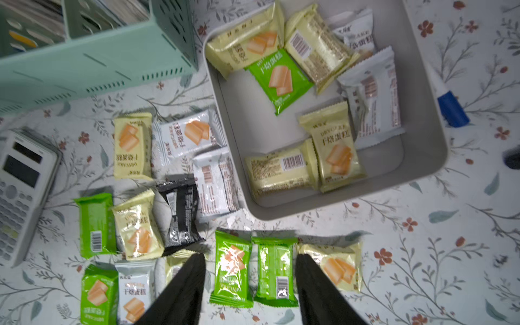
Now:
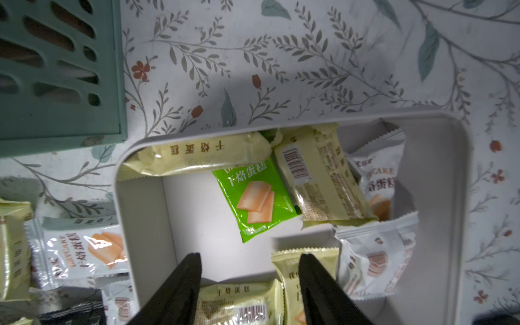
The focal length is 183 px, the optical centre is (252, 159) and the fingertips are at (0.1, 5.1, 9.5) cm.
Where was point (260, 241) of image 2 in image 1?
[290, 115]
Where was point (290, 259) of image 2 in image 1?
[312, 119]
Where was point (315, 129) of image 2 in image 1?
[304, 13]
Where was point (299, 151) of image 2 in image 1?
[299, 34]
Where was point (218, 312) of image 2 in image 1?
[269, 163]
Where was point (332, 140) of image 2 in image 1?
[315, 15]
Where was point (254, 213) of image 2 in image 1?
[281, 88]
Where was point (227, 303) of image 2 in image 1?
[273, 157]
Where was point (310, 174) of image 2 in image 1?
[309, 45]
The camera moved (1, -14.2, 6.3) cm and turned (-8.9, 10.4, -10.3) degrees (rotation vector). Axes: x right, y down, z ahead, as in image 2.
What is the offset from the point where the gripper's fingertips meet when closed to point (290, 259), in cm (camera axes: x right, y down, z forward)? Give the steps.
Same point in image 1: (312, 119)
Lens distortion: small
Corrected for the turn = (312, 119) rotated by (8.9, -10.4, 10.3) degrees = (287, 99)
Parallax in y = 99 − 259 = -160 px
Pixels from centre = 99 − 159 = -60 px
Depth = (focal length × move down − pixels from centre × move ahead) ÷ parallax = (183 × (-14.2) − (-60) × 6.3) ÷ (-160) = (-2598.6 − (-378)) ÷ (-160) = -2220.6 ÷ (-160) = 13.9 cm
Right of the camera ≈ 2.9 cm
Down from the camera ≈ 7.2 cm
From the fingertips = (right, down, depth) − fingertips = (2.9, 7.2, 13.9) − (0.1, 5.1, 9.5) = (2.8, 2.1, 4.4) cm
If I closed now, would that point be between the fingertips? no
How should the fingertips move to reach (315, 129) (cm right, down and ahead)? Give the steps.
Same point in image 1: (304, 13)
Lens distortion: small, but non-square pixels can throw off triangulation
Depth by eye ≈ 10.9 cm
Right of the camera = (x − centre x) × depth ÷ focal length = (315 − 252) × 10.9 ÷ 183 = 3.8 cm
Down from the camera = (y − centre y) × depth ÷ focal length = (129 − 159) × 10.9 ÷ 183 = -1.8 cm
From the fingertips = (right, down, depth) − fingertips = (3.8, -1.8, 10.9) − (0.1, 5.1, 9.5) = (3.7, -6.9, 1.4) cm
If I closed now, would that point be between the fingertips? no
